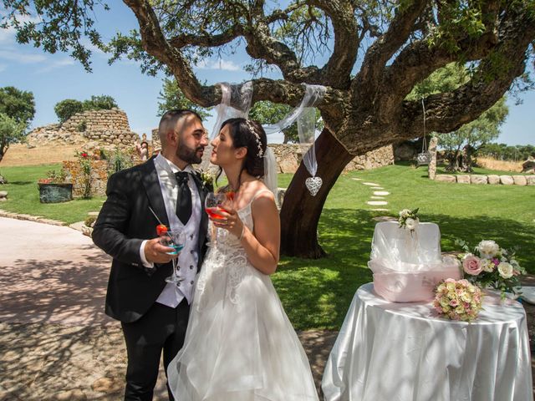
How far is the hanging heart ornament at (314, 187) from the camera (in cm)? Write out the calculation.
Edges: (314, 176), (314, 196)
Actual size: about 28.9 cm
Size in the image = 196 - 176 = 20 px
Focal length: about 430 px
Distance from the camera = focal length * actual size / size in the image = 430 * 28.9 / 20 = 621.4 cm
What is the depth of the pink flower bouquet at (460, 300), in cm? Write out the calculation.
Edges: (433, 300), (481, 300)
Actual size: about 32.7 cm
Size in the image = 481 - 433 = 48 px
Distance from the camera = focal length * actual size / size in the image = 430 * 32.7 / 48 = 292.9 cm
